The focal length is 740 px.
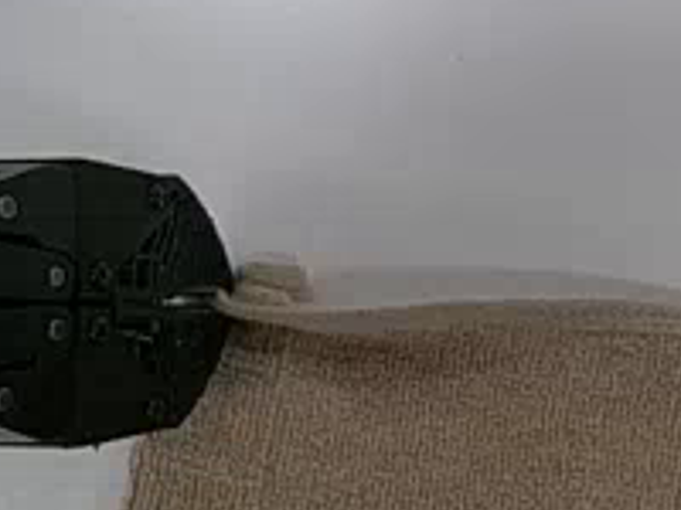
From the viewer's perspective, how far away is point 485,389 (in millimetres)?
198

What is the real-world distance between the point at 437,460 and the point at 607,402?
0.049 meters

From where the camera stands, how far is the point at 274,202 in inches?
8.49

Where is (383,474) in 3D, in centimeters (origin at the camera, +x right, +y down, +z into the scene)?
(1.2, 5.9, 19.5)

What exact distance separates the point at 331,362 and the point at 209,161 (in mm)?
67

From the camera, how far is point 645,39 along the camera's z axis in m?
0.216

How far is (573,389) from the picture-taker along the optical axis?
0.194 metres

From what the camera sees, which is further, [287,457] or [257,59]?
[257,59]

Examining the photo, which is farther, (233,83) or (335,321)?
(233,83)

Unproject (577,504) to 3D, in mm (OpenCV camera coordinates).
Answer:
(63, 67, 185)

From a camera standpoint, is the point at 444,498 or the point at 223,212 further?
the point at 223,212

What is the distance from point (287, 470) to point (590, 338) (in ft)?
0.294

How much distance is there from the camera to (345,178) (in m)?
0.215

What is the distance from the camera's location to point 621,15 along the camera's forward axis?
8.62 inches

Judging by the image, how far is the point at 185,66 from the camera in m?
0.230

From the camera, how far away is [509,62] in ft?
0.719

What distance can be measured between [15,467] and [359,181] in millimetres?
117

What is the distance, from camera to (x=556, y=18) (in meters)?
0.221

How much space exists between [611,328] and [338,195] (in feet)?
0.280

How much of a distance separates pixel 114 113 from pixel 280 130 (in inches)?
1.88

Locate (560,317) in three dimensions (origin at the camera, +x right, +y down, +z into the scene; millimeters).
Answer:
(61, 17, 198)
